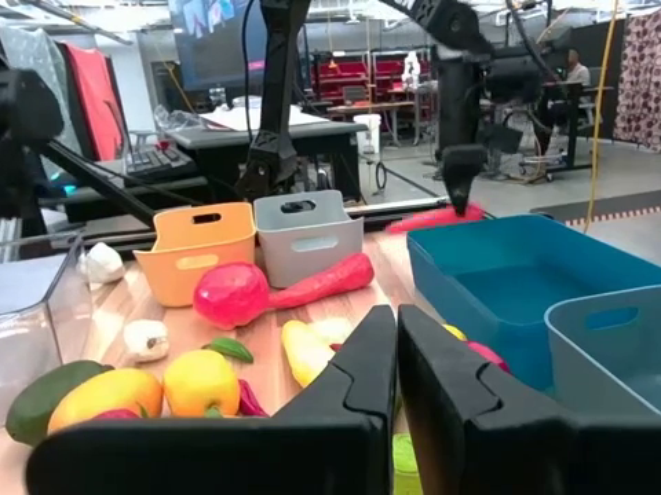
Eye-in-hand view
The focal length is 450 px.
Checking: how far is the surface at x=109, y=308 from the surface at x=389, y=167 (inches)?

Straight line: 202.7 in.

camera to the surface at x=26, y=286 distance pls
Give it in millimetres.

The surface at x=26, y=286 sits about 524 mm away.

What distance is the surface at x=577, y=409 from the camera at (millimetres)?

About 283 mm from the camera.

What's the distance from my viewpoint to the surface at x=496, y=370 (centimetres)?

It's about 7.0 cm away.

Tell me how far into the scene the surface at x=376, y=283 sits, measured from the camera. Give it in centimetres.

I'd estimate 57.3 cm.

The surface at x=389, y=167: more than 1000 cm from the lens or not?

No

